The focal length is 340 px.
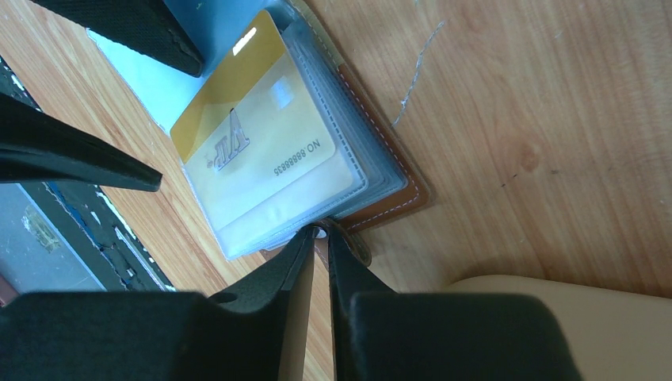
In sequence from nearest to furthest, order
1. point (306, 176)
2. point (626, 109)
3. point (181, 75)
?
1. point (626, 109)
2. point (306, 176)
3. point (181, 75)

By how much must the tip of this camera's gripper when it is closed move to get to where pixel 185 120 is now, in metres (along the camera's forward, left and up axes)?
(0.001, 0.059, 0.050)

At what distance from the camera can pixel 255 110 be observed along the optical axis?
0.124 metres

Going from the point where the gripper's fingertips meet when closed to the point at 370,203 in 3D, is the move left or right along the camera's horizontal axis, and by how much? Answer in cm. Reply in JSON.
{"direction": "right", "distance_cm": 2.0}

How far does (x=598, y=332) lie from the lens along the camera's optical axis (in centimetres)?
8.8

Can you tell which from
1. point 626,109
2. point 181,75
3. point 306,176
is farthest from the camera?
point 181,75

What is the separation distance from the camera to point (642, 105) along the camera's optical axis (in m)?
0.086

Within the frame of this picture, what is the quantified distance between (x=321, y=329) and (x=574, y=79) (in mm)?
171

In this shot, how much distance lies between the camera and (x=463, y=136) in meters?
0.111

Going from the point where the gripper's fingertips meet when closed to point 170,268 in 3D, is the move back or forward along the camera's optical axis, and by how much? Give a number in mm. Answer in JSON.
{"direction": "forward", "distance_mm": 104}

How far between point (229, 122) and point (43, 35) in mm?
149

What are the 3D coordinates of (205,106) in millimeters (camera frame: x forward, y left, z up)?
(140, 52, 34)

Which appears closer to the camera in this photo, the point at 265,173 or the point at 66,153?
the point at 66,153

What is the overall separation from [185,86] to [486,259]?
140 mm

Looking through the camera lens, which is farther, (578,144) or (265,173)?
(265,173)

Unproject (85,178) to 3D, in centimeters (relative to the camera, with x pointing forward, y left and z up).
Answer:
(11.0, 8.1, 0.3)

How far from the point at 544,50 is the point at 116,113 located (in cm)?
21.0

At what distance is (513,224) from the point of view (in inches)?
4.59

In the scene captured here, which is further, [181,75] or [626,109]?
[181,75]

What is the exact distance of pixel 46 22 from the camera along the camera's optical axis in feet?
0.609

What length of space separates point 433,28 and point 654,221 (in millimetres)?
84

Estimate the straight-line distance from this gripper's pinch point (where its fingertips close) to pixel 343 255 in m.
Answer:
0.044

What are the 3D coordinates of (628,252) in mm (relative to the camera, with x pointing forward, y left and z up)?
(104, -91, -19)

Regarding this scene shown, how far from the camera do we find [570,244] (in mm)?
111

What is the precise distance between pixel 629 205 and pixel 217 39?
145mm

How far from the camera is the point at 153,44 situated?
0.125 metres

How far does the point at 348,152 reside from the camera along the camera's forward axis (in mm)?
110
